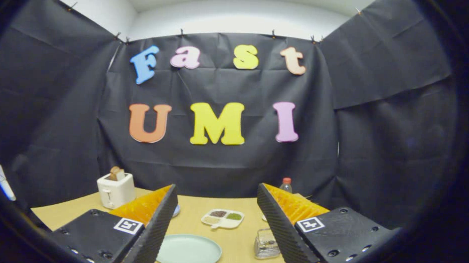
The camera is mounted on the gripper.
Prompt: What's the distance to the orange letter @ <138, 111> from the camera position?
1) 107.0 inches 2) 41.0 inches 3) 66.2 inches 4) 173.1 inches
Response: 2

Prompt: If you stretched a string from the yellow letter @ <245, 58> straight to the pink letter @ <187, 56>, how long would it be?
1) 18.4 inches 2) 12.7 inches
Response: 1

